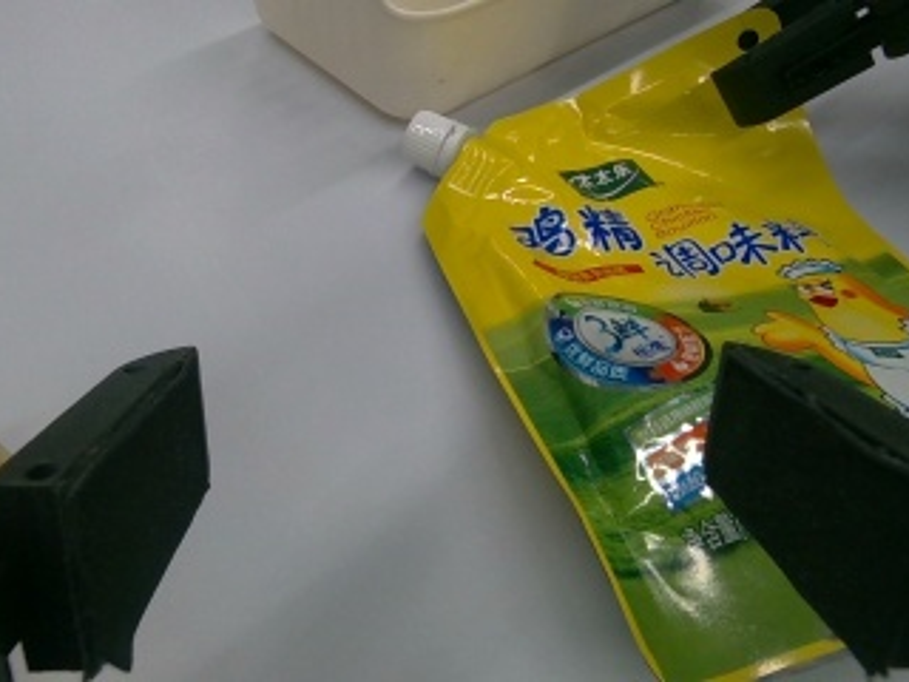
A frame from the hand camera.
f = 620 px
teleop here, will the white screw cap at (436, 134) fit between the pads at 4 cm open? Yep
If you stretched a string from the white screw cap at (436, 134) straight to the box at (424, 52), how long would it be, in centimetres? 2.9
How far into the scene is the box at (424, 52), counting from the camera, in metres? 0.220
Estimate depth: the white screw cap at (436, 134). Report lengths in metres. 0.226
